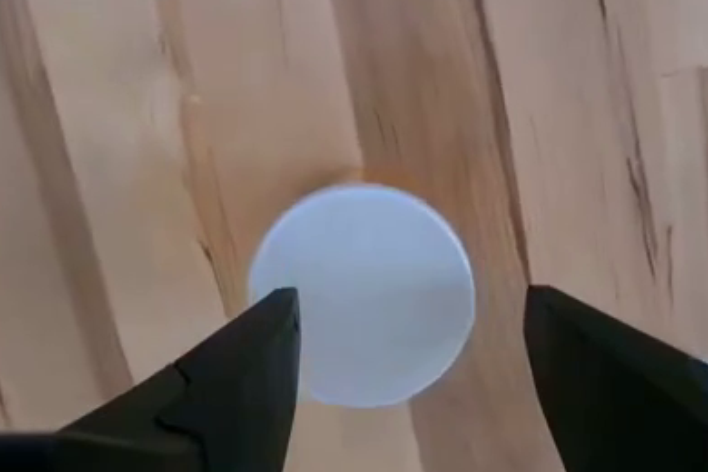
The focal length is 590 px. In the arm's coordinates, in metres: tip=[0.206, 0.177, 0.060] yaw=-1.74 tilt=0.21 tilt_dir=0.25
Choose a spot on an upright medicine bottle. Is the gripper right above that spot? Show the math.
Upright medicine bottle: pixel (360, 295)
Where the gripper would land: (421, 304)
Gap right in the picture: about -0.013 m
Gap up in the picture: about 0.002 m
Picture right, in the arm's axes = (cos(yaw), sin(yaw)) = (cos(-1.74), sin(-1.74)) = (-0.168, -0.986)
Picture up, in the arm's axes = (-sin(yaw), cos(yaw)) = (0.986, -0.168)
Move = gap right * picture right + gap up * picture up = -0.013 * (-0.168, -0.986) + 0.002 * (0.986, -0.168) = (0.004, 0.012) m
New position = tip + move = (0.206, 0.177) + (0.004, 0.012) = (0.210, 0.189) m
Distance to move = sqrt(0.004^2 + 0.012^2) = 0.013 m
Lined up (within 0.02 m)? 0.013 < 0.02, so yes
